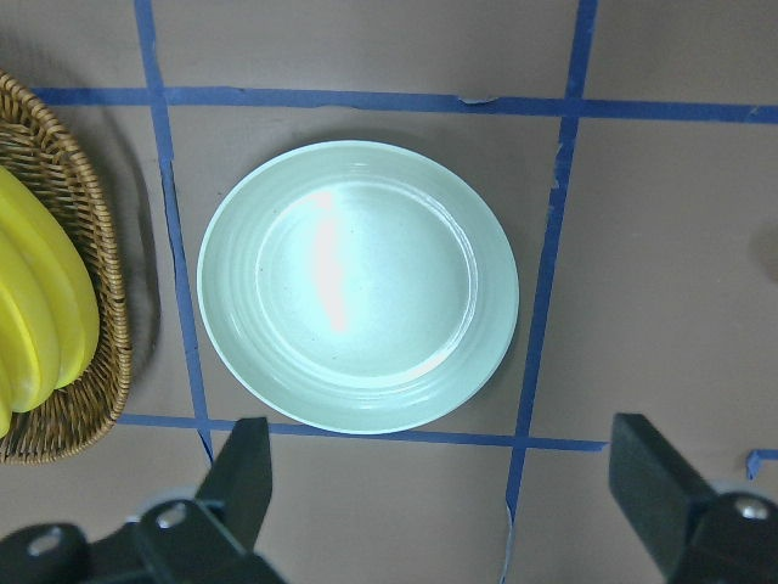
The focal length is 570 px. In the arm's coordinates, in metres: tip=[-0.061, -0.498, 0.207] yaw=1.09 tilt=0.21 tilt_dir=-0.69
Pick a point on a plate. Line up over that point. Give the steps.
Plate: pixel (358, 279)
Going straight down, the gripper lands at: (438, 222)
Error right in the picture ≈ -0.051 m
Error up in the picture ≈ -0.038 m
Picture right, in the arm's axes = (cos(yaw), sin(yaw)) = (cos(1.09), sin(1.09)) = (0.462, 0.887)
Picture up, in the arm's axes = (-sin(yaw), cos(yaw)) = (-0.887, 0.462)
Move = error right × picture right + error up × picture up = -0.051 × (0.462, 0.887) + (-0.038) × (-0.887, 0.462) = (0.010, -0.063) m
New position = tip + move = (-0.061, -0.498) + (0.010, -0.063) = (-0.051, -0.561) m
Distance to move = √(0.010² + (-0.063)²) = 0.064 m
Lined up to begin with (within 0.02 m)? 0.064 ≥ 0.02, so no
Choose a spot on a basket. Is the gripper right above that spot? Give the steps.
Basket: pixel (39, 151)
Going straight down, the gripper lands at: (438, 222)
Error right in the picture ≈ -0.238 m
Error up in the picture ≈ 0.045 m
Picture right, in the arm's axes = (cos(yaw), sin(yaw)) = (cos(1.09), sin(1.09)) = (0.462, 0.887)
Picture up, in the arm's axes = (-sin(yaw), cos(yaw)) = (-0.887, 0.462)
Move = error right × picture right + error up × picture up = -0.238 × (0.462, 0.887) + 0.045 × (-0.887, 0.462) = (-0.150, -0.190) m
New position = tip + move = (-0.061, -0.498) + (-0.150, -0.190) = (-0.211, -0.688) m
Distance to move = √((-0.150)² + (-0.190)²) = 0.242 m
Lined up (within 0.02 m)? 0.242 ≥ 0.02, so no
